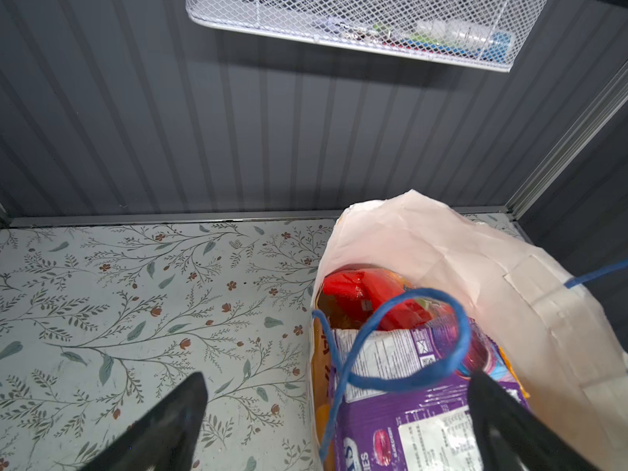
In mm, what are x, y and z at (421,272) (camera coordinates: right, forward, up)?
(134, 317, -42)

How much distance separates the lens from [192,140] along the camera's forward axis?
48.8 cm

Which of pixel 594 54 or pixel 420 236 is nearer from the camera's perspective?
pixel 420 236

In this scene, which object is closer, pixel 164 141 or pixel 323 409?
pixel 323 409

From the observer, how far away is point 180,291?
1.547ft

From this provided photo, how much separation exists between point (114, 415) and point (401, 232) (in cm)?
42.1

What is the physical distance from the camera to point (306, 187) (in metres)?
0.600

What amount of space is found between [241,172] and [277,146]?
0.306ft

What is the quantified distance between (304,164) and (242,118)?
0.471 feet

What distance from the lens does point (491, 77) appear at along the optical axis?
0.463 m

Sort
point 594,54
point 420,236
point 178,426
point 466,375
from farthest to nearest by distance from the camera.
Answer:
point 594,54, point 420,236, point 466,375, point 178,426

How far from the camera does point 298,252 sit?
0.545 metres

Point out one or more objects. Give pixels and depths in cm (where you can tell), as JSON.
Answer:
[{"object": "purple packet", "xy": [408, 416], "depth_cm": 17.8}, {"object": "red packet", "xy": [366, 293]}, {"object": "paper bag", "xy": [448, 252], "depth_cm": 28.1}]

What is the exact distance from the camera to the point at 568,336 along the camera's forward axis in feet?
0.723

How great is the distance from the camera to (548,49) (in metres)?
0.436

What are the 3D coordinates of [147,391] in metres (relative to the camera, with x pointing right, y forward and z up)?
(-0.224, 0.380, -0.198)

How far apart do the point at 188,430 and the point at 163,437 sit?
0.54 inches

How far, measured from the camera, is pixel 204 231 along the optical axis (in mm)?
554
